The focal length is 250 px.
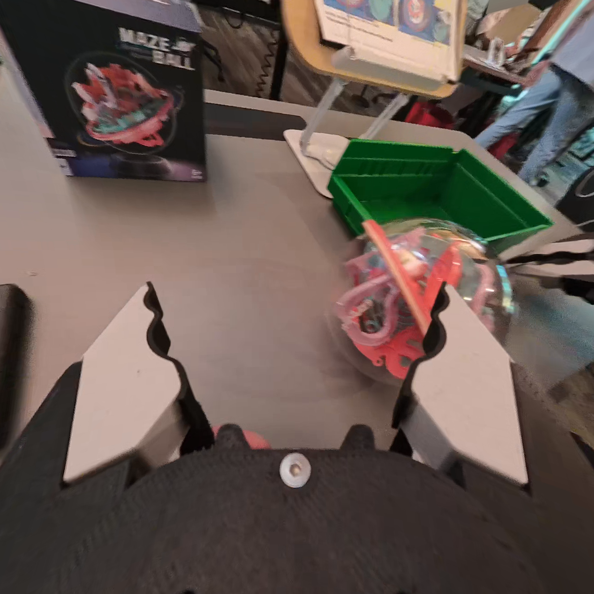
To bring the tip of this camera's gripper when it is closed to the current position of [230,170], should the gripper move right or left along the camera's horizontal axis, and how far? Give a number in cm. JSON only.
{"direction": "left", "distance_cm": 11.0}

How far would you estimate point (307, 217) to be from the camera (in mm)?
399

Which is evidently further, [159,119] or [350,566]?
[159,119]

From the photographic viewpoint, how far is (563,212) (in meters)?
1.145

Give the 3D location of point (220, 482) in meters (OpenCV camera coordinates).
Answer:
(-0.015, 0.035, 0.047)

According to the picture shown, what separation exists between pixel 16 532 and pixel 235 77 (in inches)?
122.44

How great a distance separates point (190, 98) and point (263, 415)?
352mm

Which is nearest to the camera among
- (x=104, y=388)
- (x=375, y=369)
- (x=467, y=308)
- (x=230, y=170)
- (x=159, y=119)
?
(x=104, y=388)

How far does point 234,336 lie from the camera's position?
0.259 metres

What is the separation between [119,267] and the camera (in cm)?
26.6

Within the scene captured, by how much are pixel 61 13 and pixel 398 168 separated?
1.452 ft

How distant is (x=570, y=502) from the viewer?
0.048 m

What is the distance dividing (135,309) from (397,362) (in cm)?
18.0

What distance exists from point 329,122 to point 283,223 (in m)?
0.427

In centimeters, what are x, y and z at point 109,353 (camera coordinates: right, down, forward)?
(-6.0, 1.8, 8.0)

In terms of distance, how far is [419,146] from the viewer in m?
0.421

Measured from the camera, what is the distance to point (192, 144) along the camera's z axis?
0.325m

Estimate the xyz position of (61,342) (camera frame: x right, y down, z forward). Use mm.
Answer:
(-203, 40, 214)

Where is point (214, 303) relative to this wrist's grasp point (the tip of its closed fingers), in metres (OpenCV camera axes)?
(-0.091, 0.023, 0.122)

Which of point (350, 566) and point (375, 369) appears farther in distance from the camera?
point (375, 369)

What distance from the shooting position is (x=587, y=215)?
107.7 cm

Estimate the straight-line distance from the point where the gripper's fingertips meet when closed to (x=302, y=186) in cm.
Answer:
34.0

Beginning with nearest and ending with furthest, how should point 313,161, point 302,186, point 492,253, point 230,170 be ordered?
1. point 492,253
2. point 230,170
3. point 302,186
4. point 313,161

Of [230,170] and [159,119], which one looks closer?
[159,119]

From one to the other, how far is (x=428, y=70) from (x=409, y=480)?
0.534 meters

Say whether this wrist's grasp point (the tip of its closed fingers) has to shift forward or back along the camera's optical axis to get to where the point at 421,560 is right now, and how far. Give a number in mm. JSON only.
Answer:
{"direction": "back", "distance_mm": 113}

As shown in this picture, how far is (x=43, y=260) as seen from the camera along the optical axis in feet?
0.812
